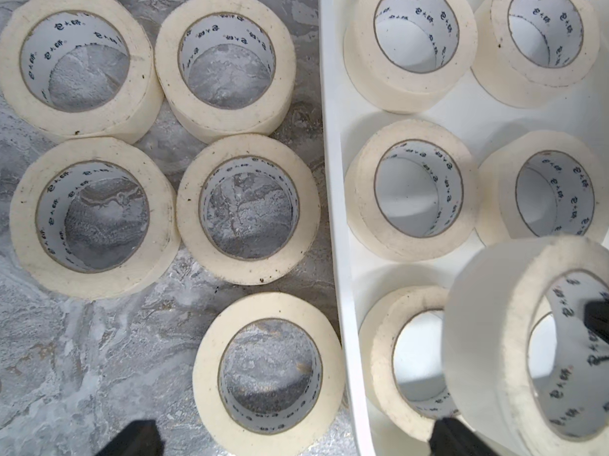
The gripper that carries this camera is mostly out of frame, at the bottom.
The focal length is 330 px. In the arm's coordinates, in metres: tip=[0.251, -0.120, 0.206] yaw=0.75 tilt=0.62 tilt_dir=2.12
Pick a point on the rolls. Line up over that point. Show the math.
Rolls: at (408, 189)
Where the gripper would land: (264, 347)
Offset right in the image ≈ 0.135 m
Offset up in the image ≈ 0.135 m
Image right, in the arm's axes = (cos(yaw), sin(yaw)) = (cos(0.75), sin(0.75)) = (0.732, 0.682)
Image up, in the arm's axes = (-sin(yaw), cos(yaw)) = (-0.682, 0.732)
Move = offset right · image right + offset up · image up = 0.135 · (0.732, 0.682) + 0.135 · (-0.682, 0.732) = (0.007, 0.191) m
New position = tip + move = (0.251, -0.120) + (0.007, 0.191) = (0.258, 0.071) m
Distance to move = √(0.007² + 0.191²) = 0.191 m
Lined up already (within 0.02 m)? 0.191 ≥ 0.02, so no
